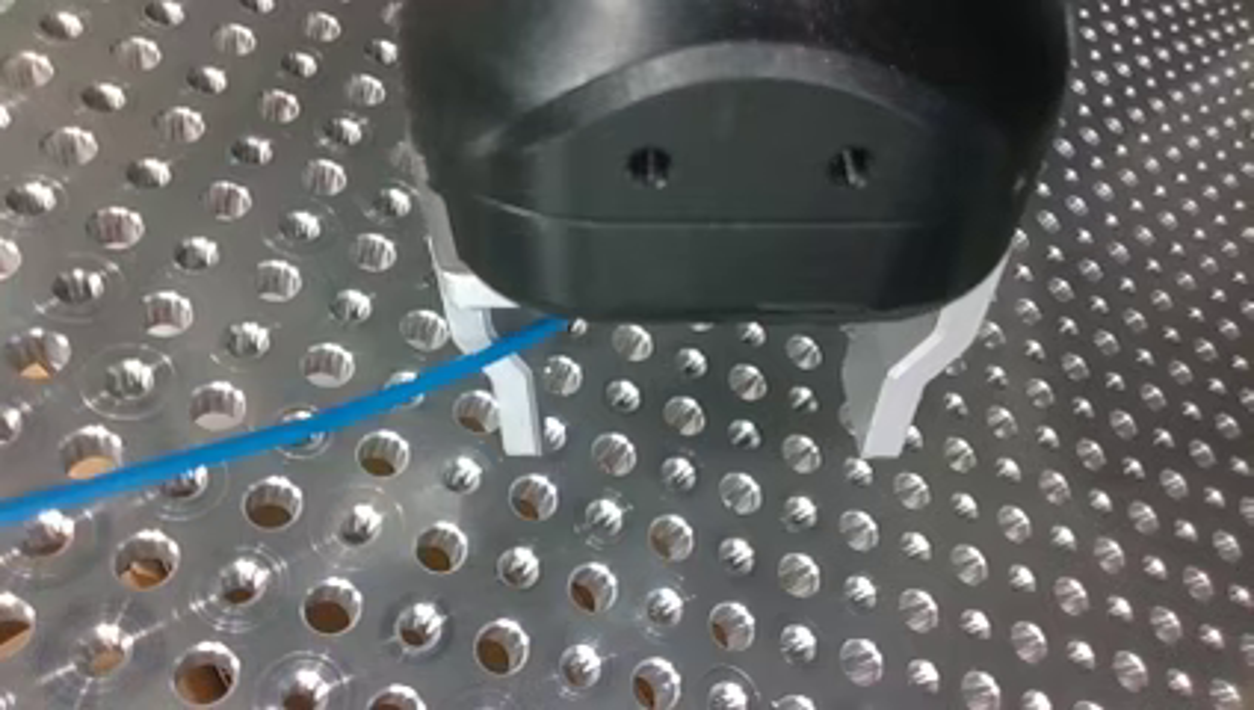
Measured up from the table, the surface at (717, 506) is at 0 cm.
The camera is 15 cm above the table.
